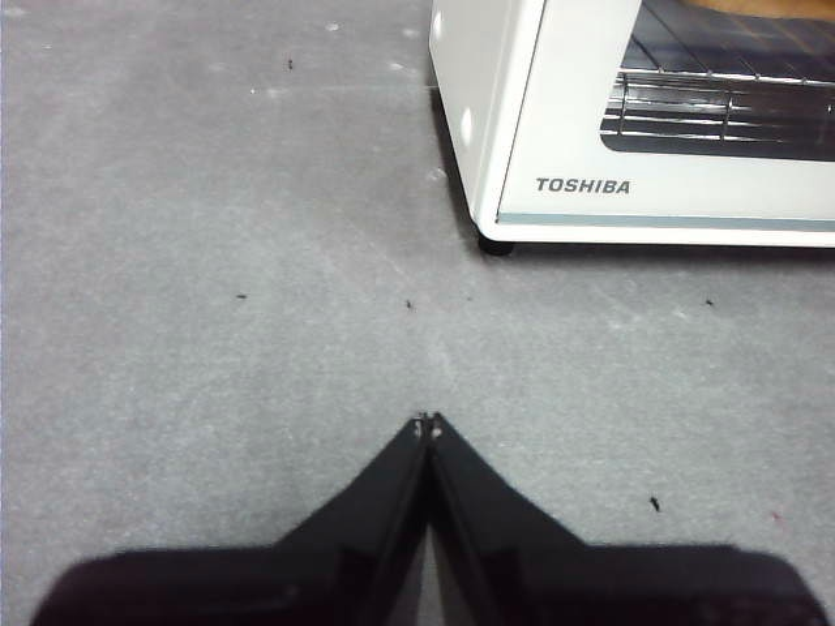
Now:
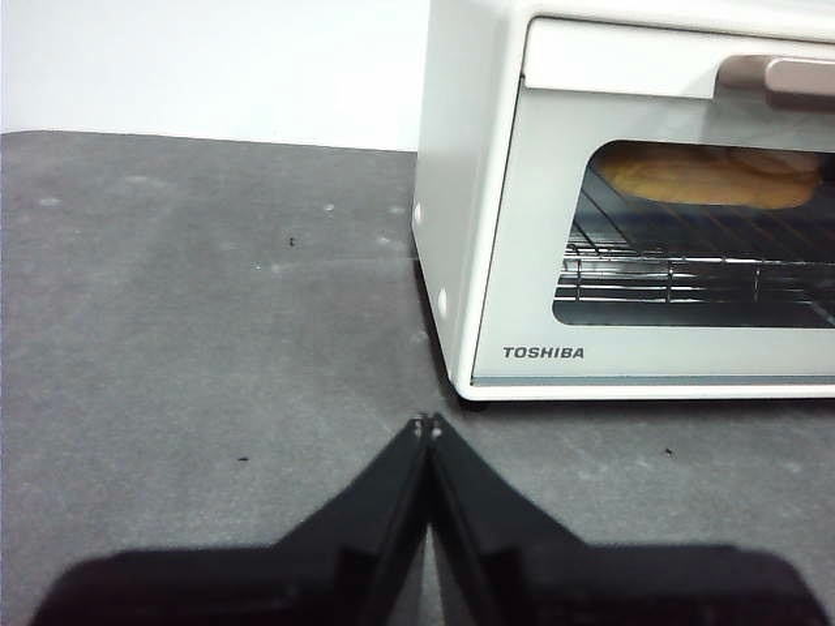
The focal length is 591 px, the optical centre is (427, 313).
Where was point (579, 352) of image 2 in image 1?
[625, 186]
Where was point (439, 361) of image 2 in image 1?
[458, 200]
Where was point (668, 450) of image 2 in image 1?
[709, 302]
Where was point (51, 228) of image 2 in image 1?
[20, 44]
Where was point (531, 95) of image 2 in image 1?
out of view
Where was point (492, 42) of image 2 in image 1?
out of view
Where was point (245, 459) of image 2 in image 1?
[244, 297]
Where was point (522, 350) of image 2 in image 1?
[558, 182]
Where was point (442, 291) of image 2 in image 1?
[466, 116]
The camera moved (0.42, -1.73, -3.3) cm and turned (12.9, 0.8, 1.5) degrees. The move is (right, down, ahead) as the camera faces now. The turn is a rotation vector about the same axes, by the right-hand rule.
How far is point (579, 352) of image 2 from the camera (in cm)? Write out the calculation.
In image 1: (625, 186)
Lens distortion: small
Corrected for the turn = (625, 186) rotated by (-12.9, -0.8, -1.5) degrees = (610, 316)
Disparity in y = 316 - 352 = -36 px
Pixels from centre = 316 - 313 = 3 px
Depth = (focal length · move down - pixels from centre · move ahead) / disparity = (591 · (-1.73) - 3 · (-3.3)) / (-36) = (-1022.43 - (-9.9)) / (-36) = -1012.53 / (-36) = 28.1 cm
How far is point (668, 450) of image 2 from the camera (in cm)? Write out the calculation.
In image 1: (709, 302)
Lens distortion: small
Corrected for the turn = (709, 302) rotated by (-12.9, -0.8, -1.5) degrees = (706, 429)
Disparity in x = 706 - 668 = 38 px
Pixels from centre = 706 - 427 = 279 px
Depth = (focal length · move right - pixels from centre · move ahead) / disparity = (591 · 0.42 - 279 · (-3.3)) / 38 = (248.22 - (-920.7)) / 38 = 1168.92 / 38 = 30.8 cm
